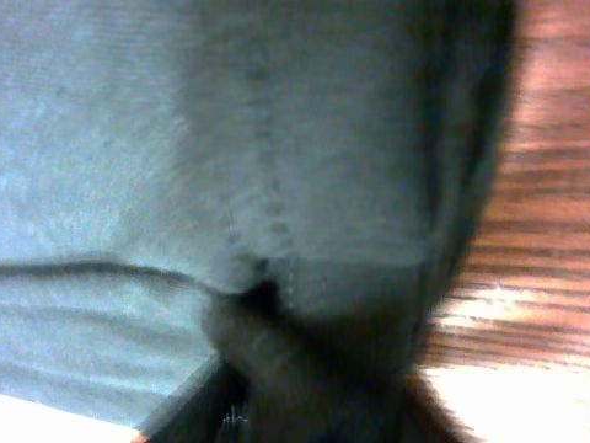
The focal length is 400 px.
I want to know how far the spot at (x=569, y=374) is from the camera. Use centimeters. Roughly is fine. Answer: 8 cm.
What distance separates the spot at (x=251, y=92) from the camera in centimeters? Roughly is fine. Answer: 7 cm.
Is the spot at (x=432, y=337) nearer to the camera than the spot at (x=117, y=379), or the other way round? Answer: The spot at (x=432, y=337).
